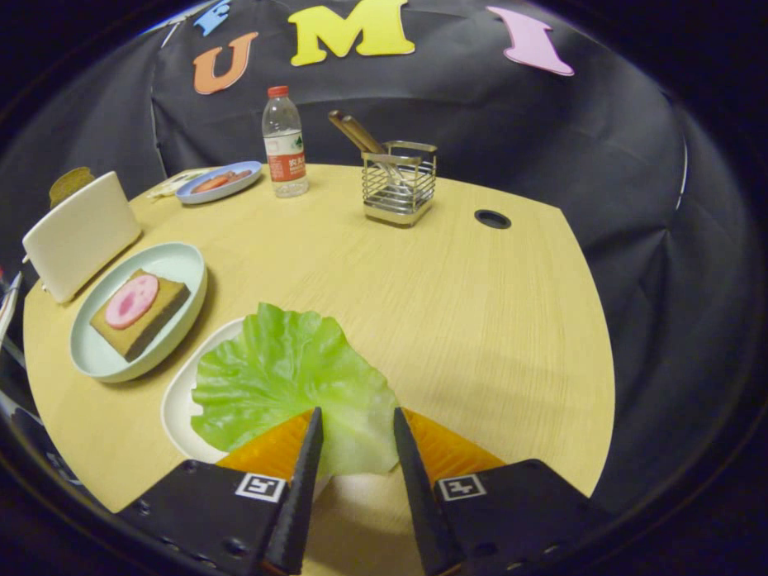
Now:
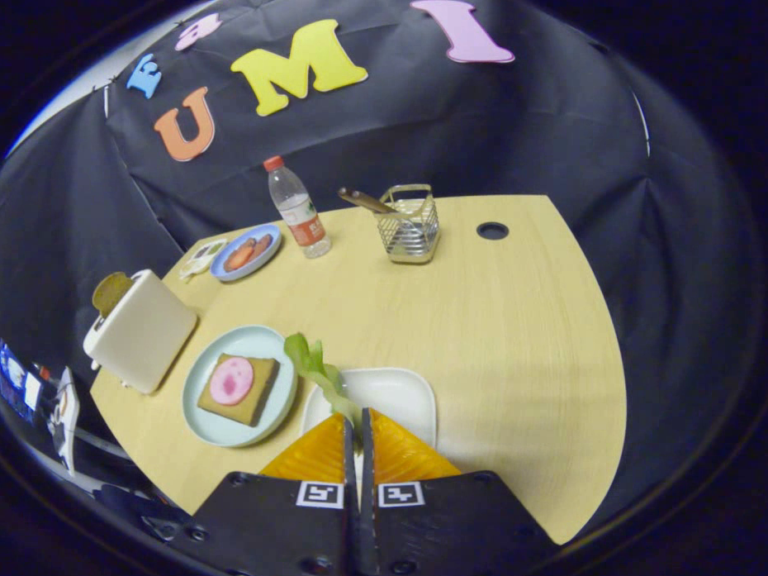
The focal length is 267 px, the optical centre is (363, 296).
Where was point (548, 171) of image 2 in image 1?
[569, 190]
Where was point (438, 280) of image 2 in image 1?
[414, 245]
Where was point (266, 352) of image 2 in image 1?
[180, 275]
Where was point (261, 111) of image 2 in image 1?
[295, 61]
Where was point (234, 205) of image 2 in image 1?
[234, 145]
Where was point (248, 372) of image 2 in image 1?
[150, 293]
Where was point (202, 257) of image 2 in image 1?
[178, 182]
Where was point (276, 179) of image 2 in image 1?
[273, 109]
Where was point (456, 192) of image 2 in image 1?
[463, 177]
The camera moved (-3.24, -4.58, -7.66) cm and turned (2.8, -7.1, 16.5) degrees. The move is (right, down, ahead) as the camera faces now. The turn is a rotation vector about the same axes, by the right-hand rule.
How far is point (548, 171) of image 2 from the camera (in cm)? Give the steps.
Match in image 1: (569, 190)
Lens distortion: too large to triangulate
Estimated depth ~ 49.2 cm
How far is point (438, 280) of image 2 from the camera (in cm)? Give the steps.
Match in image 1: (414, 245)
Lens distortion: too large to triangulate
Estimated depth ~ 37.0 cm
